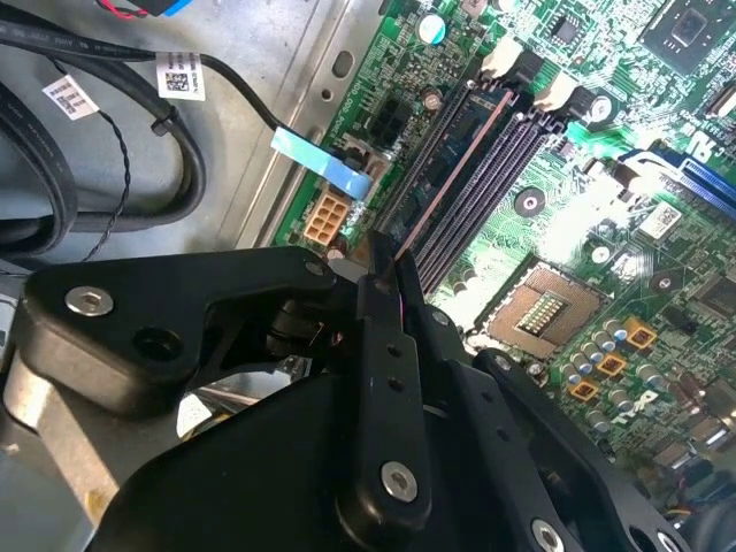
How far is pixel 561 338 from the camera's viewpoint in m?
0.207

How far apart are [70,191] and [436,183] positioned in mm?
129

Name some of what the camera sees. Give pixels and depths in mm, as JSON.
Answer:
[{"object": "ram", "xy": [454, 173], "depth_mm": 162}]

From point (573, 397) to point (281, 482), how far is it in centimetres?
20.4

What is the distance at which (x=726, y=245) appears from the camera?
7.36 inches

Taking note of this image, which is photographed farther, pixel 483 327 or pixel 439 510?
pixel 483 327

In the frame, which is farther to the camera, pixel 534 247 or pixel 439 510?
pixel 534 247

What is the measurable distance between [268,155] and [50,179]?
0.074 meters

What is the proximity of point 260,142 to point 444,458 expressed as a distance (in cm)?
14.0

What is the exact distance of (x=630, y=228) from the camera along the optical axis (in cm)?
18.2

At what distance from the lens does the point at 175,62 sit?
0.138 meters

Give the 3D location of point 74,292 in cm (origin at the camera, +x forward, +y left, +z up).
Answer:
(6.9, 4.5, -0.3)

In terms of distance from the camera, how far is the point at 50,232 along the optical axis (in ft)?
0.544

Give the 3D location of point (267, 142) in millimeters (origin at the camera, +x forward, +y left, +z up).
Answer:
(176, 39, 52)

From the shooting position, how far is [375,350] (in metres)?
0.090

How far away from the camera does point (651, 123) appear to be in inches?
6.35

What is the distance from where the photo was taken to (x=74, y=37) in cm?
13.0

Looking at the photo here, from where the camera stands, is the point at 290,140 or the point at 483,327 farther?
the point at 483,327
